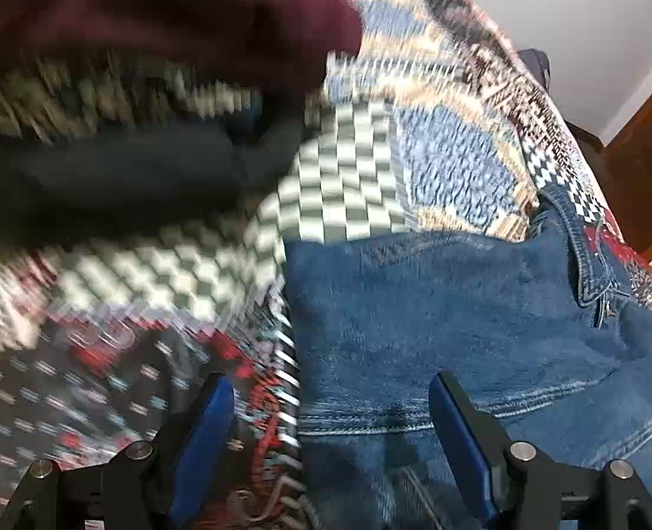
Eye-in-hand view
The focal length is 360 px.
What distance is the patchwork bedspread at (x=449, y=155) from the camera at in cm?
Approximately 26.9 centimeters
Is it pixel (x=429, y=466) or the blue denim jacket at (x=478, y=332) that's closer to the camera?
Pixel (x=429, y=466)
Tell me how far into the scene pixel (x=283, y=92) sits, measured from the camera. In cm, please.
Approximately 20.7 centimeters
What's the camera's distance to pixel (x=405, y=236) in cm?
Approximately 21.3 centimeters
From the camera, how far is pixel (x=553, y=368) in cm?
Approximately 18.6 centimeters
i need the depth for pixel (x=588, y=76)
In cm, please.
Approximately 126.3 centimeters
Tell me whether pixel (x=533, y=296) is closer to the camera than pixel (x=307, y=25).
No
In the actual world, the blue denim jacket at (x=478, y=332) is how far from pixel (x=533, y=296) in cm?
Approximately 6.0 centimeters
